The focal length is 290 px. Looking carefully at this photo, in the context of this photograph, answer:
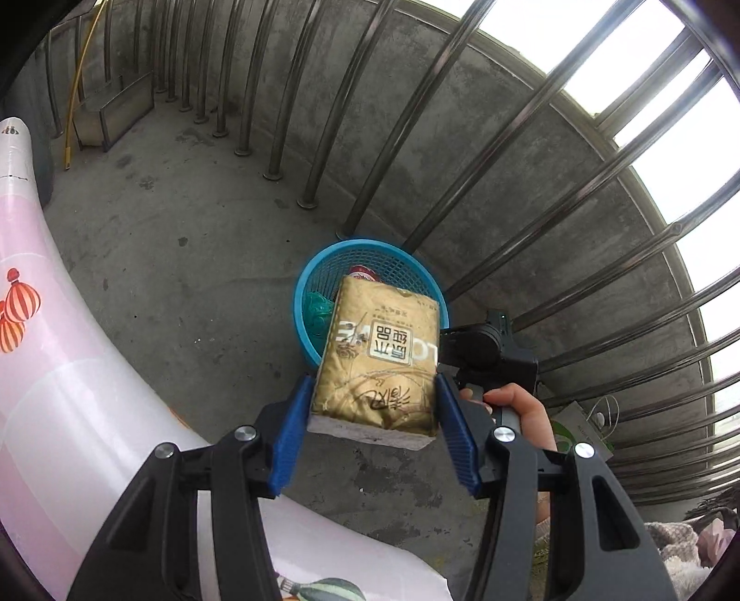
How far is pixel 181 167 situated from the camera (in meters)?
0.598

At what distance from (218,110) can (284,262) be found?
1.840ft

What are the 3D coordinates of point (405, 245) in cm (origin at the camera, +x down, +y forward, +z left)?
(-13.9, 58.7, -7.5)

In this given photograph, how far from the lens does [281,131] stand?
564mm

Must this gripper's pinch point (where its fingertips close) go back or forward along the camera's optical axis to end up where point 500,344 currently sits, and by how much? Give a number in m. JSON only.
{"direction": "forward", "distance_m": 0.110}

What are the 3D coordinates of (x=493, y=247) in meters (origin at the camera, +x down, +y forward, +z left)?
(-0.150, 0.611, -0.288)

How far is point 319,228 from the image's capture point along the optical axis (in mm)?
680

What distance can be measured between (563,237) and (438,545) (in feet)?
2.409

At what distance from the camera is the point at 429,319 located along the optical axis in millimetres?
130

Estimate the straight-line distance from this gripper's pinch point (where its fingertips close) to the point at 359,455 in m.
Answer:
0.453

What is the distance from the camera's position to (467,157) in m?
0.501

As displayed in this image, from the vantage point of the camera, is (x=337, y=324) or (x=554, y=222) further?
(x=554, y=222)

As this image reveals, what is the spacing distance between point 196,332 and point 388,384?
509 millimetres

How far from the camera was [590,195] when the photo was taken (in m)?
0.299

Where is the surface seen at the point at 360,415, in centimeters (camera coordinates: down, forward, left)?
(3.8, 9.8, 0.3)

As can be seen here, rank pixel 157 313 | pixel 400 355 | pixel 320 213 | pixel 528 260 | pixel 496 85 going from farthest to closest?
pixel 320 213 > pixel 528 260 > pixel 157 313 > pixel 496 85 > pixel 400 355

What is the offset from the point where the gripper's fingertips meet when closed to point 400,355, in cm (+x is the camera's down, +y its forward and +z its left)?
(-1.7, -1.7, -1.3)

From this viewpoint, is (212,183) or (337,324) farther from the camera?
(212,183)

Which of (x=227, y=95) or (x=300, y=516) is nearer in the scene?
(x=300, y=516)

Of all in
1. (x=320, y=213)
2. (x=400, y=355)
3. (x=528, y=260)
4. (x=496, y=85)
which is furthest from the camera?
(x=320, y=213)

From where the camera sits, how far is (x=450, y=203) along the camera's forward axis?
458 millimetres

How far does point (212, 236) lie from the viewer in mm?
566

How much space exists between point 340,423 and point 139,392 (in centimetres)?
10.8

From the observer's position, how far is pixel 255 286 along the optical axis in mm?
562

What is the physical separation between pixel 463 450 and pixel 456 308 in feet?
2.242

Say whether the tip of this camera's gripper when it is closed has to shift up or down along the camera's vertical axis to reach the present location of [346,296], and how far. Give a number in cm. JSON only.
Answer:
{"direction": "up", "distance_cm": 4.1}

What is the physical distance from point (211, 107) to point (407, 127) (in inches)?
31.42
